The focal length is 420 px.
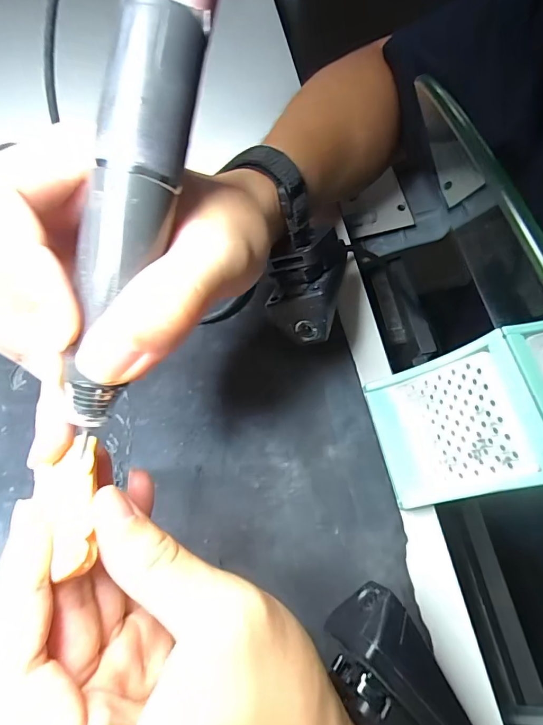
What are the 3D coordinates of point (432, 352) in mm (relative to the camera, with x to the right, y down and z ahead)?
(150, -11, 386)

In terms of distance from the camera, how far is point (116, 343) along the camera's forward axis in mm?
110

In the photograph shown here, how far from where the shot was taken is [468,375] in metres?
0.23

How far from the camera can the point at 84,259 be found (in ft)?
0.38

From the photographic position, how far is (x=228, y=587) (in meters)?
0.14

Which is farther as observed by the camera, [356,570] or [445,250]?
[445,250]

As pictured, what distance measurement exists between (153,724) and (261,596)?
4.2 centimetres

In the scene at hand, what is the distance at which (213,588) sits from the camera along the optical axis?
141mm

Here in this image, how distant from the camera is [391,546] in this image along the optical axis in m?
0.25

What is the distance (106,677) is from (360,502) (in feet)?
0.50

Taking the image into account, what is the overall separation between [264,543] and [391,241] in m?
0.31

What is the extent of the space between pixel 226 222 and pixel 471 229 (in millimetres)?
319

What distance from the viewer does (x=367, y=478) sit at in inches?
10.05

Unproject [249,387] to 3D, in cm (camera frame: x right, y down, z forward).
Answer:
(-1.3, 1.4, 26.7)

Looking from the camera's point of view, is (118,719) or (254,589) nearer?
(118,719)

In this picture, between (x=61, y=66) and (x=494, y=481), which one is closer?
(x=494, y=481)

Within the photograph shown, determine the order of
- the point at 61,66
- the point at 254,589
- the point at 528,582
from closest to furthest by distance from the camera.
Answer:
1. the point at 254,589
2. the point at 528,582
3. the point at 61,66

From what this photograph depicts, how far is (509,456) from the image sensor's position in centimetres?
21.8

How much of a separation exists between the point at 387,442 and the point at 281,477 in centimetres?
7.2

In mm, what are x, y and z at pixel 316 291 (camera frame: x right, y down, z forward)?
(23, -37, 204)

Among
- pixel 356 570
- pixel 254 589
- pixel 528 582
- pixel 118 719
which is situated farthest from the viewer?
pixel 528 582

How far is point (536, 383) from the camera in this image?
205 millimetres
